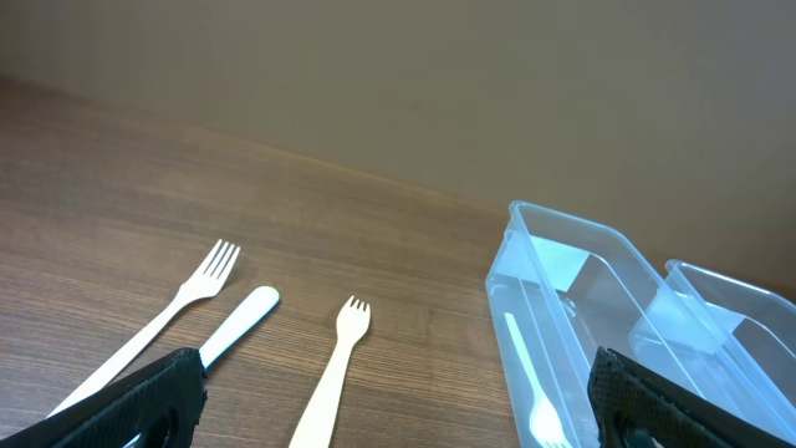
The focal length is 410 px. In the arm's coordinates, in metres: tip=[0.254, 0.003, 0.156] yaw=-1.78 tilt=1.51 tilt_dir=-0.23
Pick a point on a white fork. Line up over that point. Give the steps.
White fork: pixel (203, 285)
Where the gripper would land: below the picture
Error right in the picture ≈ -0.115 m
Error up in the picture ≈ 0.194 m
Picture right, in the arm's axes = (cos(yaw), sin(yaw)) = (cos(-1.78), sin(-1.78)) = (-0.208, -0.978)
Picture up, in the arm's axes = (-sin(yaw), cos(yaw)) = (0.978, -0.208)
Move = error right × picture right + error up × picture up = -0.115 × (-0.208, -0.978) + 0.194 × (0.978, -0.208) = (0.214, 0.072) m
New position = tip + move = (0.254, 0.003) + (0.214, 0.072) = (0.468, 0.075) m
Length of the move = √(0.214² + 0.072²) = 0.226 m
Lined up before the move (within 0.02 m)? 0.226 ≥ 0.02, so no
